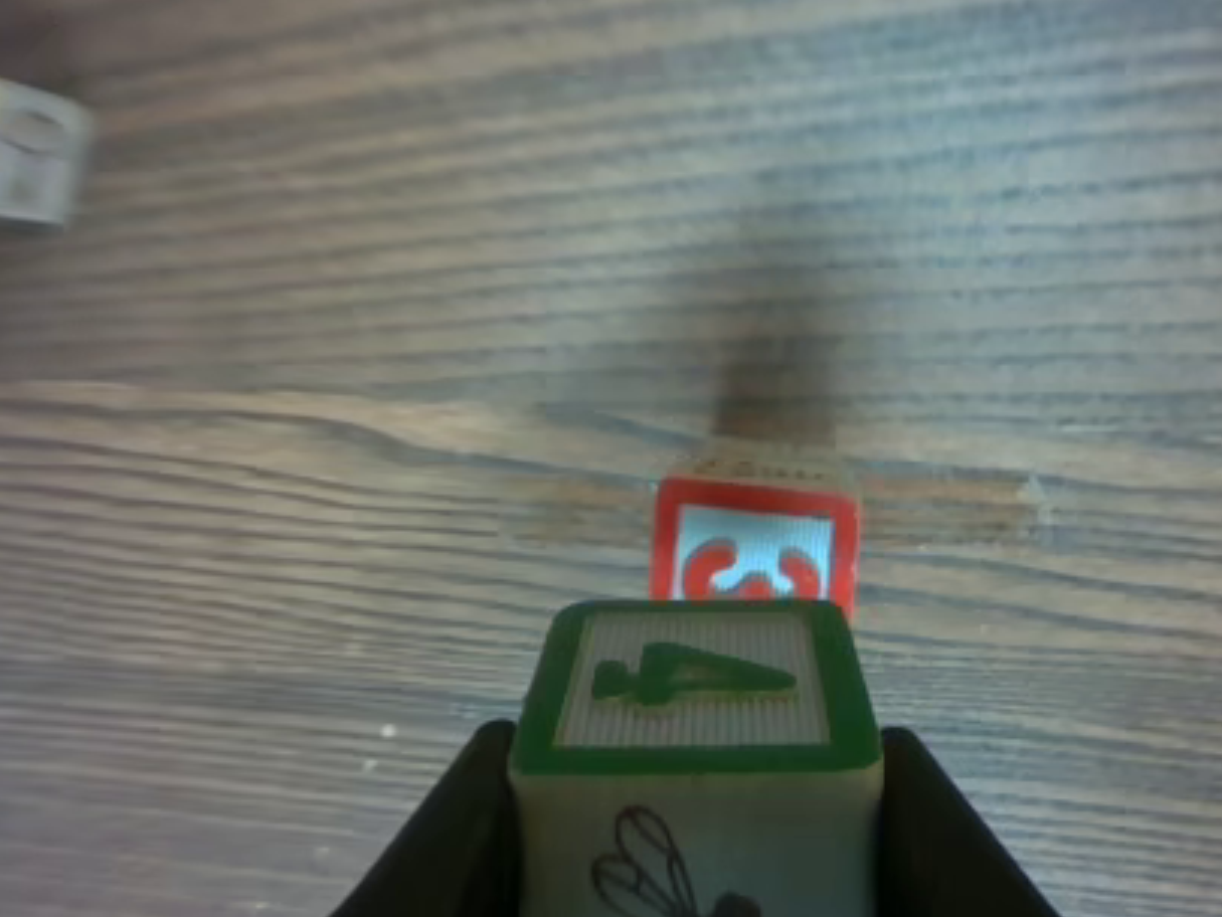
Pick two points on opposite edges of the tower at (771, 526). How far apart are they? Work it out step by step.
True span ≈ 3.0 cm
Opposite edges: (654, 514), (858, 536)
Span in pixels = √((858 - 654)² + (536 - 514)²) = 205 px
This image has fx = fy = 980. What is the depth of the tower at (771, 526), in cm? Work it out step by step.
Distance = focal length × true span / span in pixels = 980 × 3.0 / 205 = 14.3 cm
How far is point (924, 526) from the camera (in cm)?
23.1
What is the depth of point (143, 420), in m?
0.245
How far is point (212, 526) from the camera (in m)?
0.246
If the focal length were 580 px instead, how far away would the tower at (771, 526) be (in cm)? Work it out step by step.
Distance = focal length × true span / span in pixels = 580 × 3.0 / 205 = 8.5 cm
